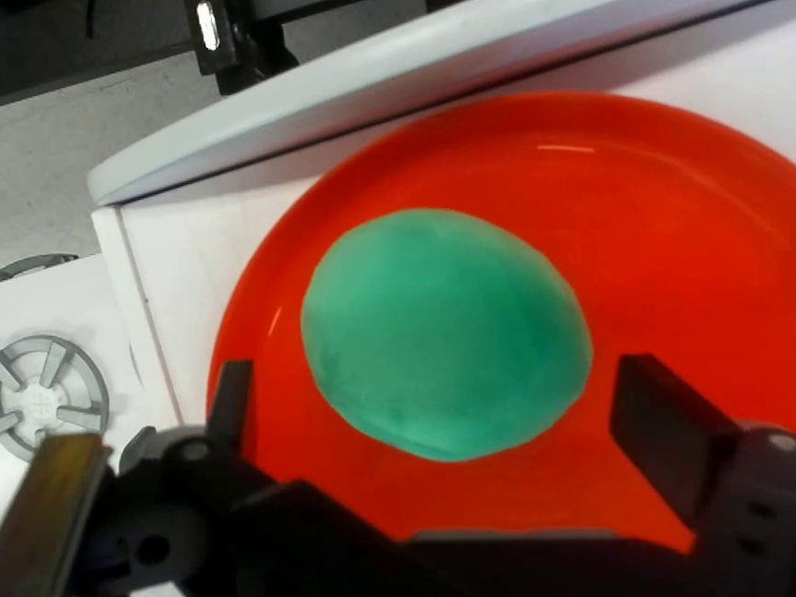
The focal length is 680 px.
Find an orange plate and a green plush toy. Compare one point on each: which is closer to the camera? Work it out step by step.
Orange plate: pixel (732, 256), depth ≈ 17.7 cm
Green plush toy: pixel (446, 333), depth ≈ 14.5 cm
Depths: 14.5 < 17.7
Closer to the camera: green plush toy
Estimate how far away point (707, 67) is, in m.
0.180
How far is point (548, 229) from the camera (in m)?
0.190
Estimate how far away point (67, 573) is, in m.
0.086
